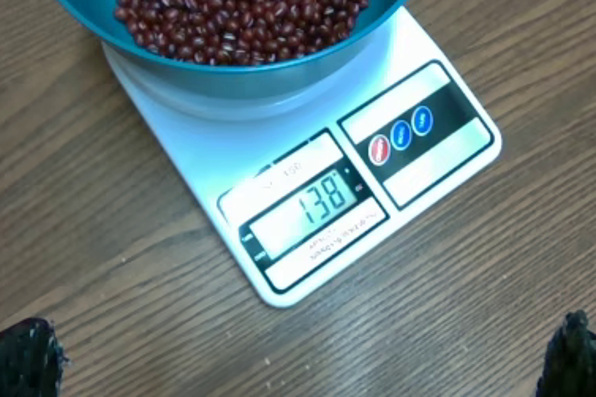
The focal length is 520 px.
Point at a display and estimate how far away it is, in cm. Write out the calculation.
Pixel: (316, 204)
Opposite edges: (261, 242), (347, 183)
Size in pixels = sqrt((347 - 261)^2 + (242 - 183)^2) = 104 px
True size ≈ 5.1 cm
Depth = focal length * true size / size in pixels = 520 * 5.1 / 104 = 25.5 cm
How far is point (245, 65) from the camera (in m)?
0.236
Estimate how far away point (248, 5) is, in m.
0.241
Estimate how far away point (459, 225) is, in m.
0.273
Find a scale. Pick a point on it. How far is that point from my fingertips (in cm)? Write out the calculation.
Where the fingertips would meet: at (305, 350), depth ≈ 9.5 cm
Scale: at (313, 166), depth ≈ 25.7 cm
Ahead = object depth - fingertip depth = 25.7 - 9.5 = 16.2 cm
Right of the fingertips ≈ 0.3 cm
Down from the fingertips ≈ -3.5 cm
Total distance = sqrt(ahead^2 + right^2 + down^2) = sqrt(16.2^2 + 0.3^2 + (-3.5)^2) = 16.6 cm
